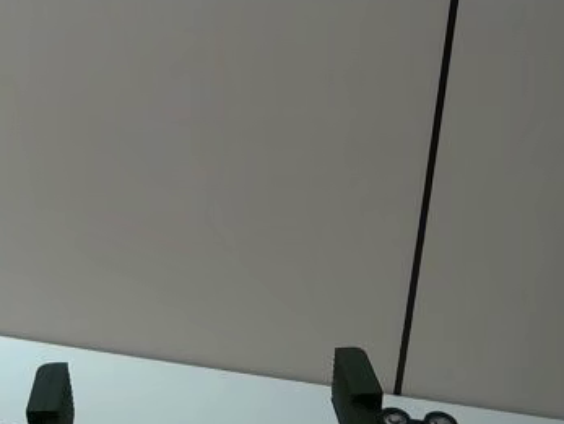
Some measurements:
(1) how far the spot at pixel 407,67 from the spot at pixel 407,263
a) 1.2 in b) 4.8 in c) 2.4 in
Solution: b
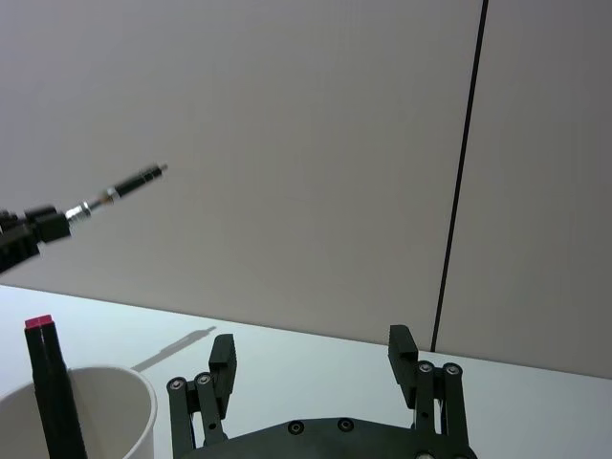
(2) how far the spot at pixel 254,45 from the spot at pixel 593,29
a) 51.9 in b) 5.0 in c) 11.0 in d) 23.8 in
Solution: c
